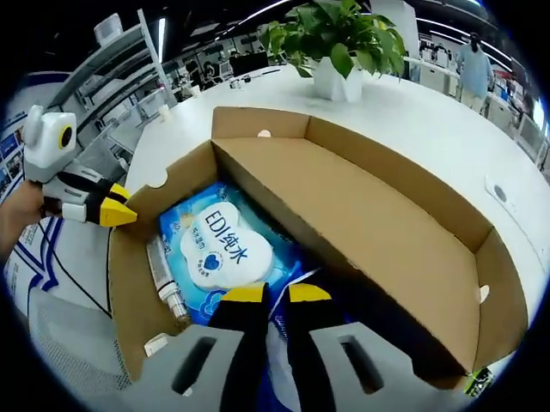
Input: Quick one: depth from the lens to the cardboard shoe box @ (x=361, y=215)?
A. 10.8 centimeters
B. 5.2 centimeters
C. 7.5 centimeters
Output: A. 10.8 centimeters
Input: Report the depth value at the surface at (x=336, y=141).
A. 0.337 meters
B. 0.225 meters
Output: B. 0.225 meters
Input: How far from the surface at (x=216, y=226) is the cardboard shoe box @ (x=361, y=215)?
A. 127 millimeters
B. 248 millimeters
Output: A. 127 millimeters
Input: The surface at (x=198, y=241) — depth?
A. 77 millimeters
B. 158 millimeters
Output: B. 158 millimeters
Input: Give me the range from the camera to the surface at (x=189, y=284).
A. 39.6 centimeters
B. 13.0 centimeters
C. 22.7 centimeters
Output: B. 13.0 centimeters
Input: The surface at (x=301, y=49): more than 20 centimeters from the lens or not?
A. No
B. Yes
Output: B. Yes
